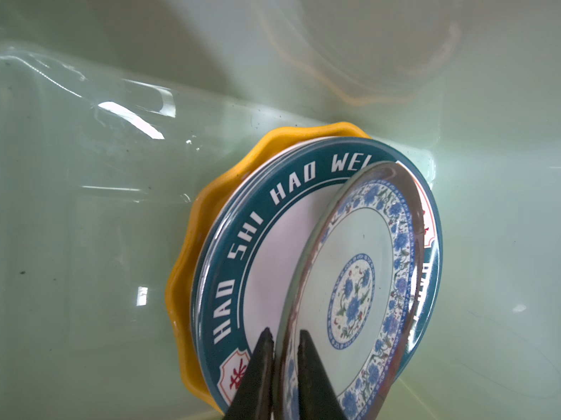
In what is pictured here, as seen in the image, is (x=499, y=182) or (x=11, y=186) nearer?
(x=11, y=186)

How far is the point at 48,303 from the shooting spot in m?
0.124

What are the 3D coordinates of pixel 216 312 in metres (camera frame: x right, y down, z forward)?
(-0.031, 0.048, 0.120)

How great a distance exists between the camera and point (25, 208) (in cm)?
11.5

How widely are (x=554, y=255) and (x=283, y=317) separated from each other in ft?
0.653

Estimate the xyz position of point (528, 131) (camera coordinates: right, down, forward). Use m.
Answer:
(0.170, -0.051, 0.159)

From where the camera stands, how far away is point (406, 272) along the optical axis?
174 millimetres

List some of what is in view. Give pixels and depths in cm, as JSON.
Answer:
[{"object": "yellow scalloped plate", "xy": [186, 255], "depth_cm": 12.3}, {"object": "pale mint-green plastic bin", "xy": [60, 218], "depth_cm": 12.1}]

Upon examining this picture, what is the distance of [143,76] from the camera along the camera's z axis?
0.124 metres

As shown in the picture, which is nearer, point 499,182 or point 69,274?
point 69,274

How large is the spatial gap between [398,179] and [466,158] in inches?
4.38

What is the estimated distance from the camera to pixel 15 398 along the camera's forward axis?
0.125m

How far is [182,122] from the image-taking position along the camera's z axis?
0.443ft

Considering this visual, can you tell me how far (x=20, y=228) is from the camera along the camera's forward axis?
11.5 cm

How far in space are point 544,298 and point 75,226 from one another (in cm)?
29.4

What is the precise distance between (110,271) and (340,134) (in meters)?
0.151

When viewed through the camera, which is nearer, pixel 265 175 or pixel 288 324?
pixel 288 324

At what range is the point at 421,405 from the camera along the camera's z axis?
20.4 centimetres
